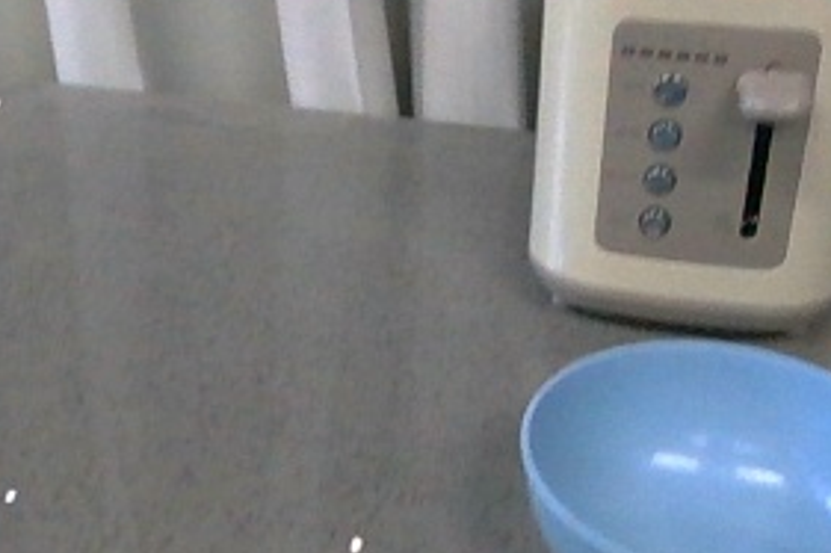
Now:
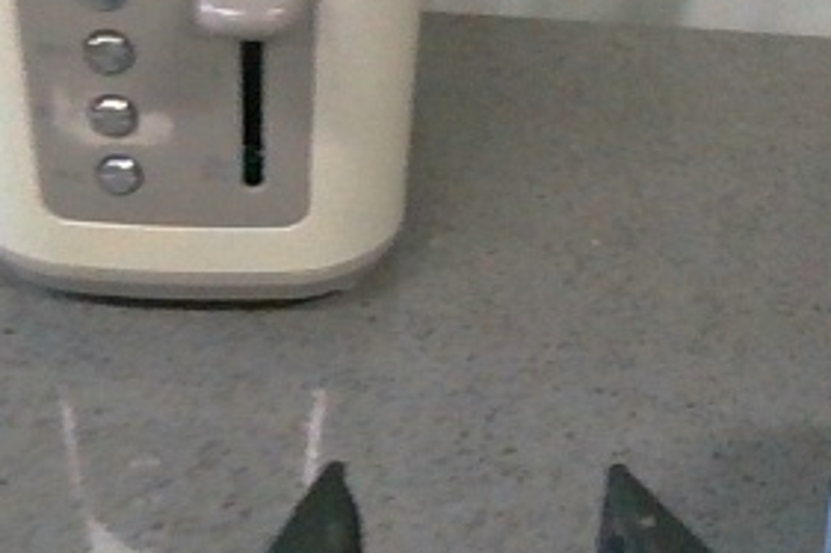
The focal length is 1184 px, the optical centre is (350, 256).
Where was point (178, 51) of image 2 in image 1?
[711, 138]
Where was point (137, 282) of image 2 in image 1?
[651, 304]
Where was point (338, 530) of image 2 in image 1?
on the gripper
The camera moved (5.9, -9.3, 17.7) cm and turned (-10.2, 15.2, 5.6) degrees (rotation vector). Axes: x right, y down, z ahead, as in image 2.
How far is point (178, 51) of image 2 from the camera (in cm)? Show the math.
Same point in image 1: (711, 138)
Lens distortion: small
Corrected for the turn = (711, 138) rotated by (10.2, -15.2, -5.6) degrees = (370, -92)
Parallax in x = 370 - 178 = 192 px
Pixels from centre = 370 - 350 = 20 px
Depth = (focal length * move right - pixels from centre * move ahead) / parallax = (1184 * 5.9 - 20 * 17.7) / 192 = (6985.6 - 354) / 192 = 6631.6 / 192 = 34.5 cm
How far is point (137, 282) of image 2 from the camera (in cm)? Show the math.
Same point in image 1: (651, 304)
Lens distortion: small
Corrected for the turn = (651, 304) rotated by (10.2, -15.2, -5.6) degrees = (325, 79)
Parallax in y = 79 - 282 = -203 px
Pixels from centre = 79 - 256 = -177 px
Depth = (focal length * move down - pixels from centre * move ahead) / parallax = (1184 * (-9.3) - (-177) * 17.7) / (-203) = (-11011.2 - (-3132.9)) / (-203) = -7878.3 / (-203) = 38.8 cm
